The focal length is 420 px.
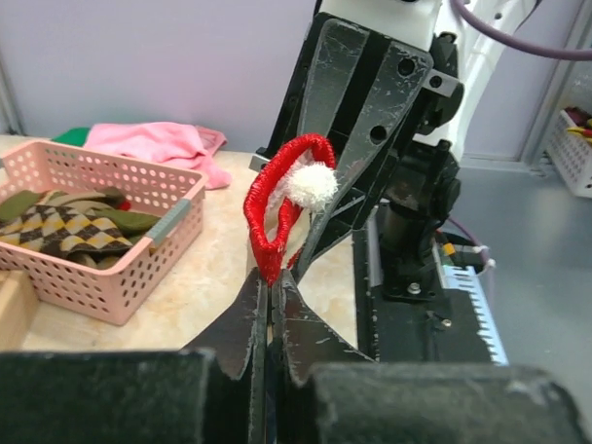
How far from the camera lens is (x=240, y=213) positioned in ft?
2.03

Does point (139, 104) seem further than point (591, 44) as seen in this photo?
Yes

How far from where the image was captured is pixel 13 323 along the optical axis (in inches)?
15.16

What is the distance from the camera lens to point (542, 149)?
778 mm

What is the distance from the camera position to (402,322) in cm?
46.0

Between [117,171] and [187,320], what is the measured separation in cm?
25.9

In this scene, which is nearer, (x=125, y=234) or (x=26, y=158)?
(x=125, y=234)

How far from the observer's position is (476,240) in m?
0.58

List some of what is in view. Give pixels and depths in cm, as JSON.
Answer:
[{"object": "red-cuffed sock", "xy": [269, 215], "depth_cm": 14.8}]

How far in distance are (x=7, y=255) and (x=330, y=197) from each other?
40.5 cm

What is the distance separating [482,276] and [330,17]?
42.6 centimetres

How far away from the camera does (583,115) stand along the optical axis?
75.4 cm

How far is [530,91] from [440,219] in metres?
0.41

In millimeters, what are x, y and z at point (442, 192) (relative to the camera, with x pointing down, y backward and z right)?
(-31, -456, 154)

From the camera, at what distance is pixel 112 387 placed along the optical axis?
0.03 meters

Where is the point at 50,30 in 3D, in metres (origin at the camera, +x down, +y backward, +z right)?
(-0.356, -0.752, -0.458)

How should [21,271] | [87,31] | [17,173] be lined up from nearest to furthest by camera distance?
[21,271] < [17,173] < [87,31]

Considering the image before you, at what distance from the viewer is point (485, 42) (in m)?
0.44
